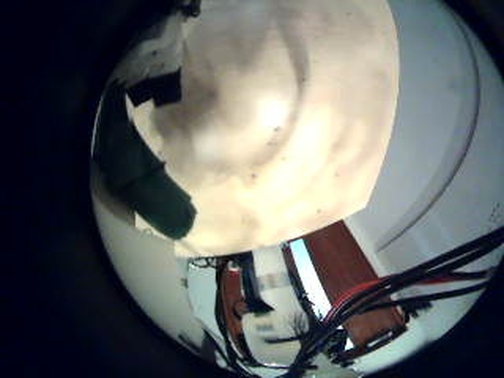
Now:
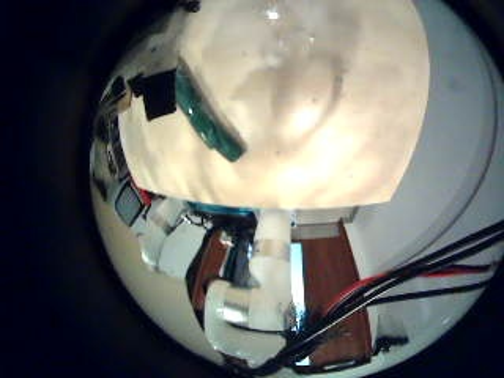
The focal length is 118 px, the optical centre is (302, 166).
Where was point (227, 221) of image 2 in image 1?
[229, 258]
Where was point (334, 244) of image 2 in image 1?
[333, 230]
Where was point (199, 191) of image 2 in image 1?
[195, 252]
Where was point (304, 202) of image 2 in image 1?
[286, 237]
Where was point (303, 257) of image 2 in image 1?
[308, 250]
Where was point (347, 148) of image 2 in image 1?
[308, 197]
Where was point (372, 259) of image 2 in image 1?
[370, 234]
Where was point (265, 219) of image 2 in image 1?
[259, 257]
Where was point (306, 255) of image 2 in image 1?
[310, 247]
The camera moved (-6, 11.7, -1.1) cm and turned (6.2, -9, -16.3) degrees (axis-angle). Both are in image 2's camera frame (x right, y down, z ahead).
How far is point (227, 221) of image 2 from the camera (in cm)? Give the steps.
Same point in image 1: (229, 258)
Lens distortion: too large to triangulate
Estimated depth ≈ 41.5 cm
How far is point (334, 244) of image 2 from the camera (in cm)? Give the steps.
Same point in image 1: (333, 230)
Lens distortion: too large to triangulate
Estimated depth ≈ 130.1 cm
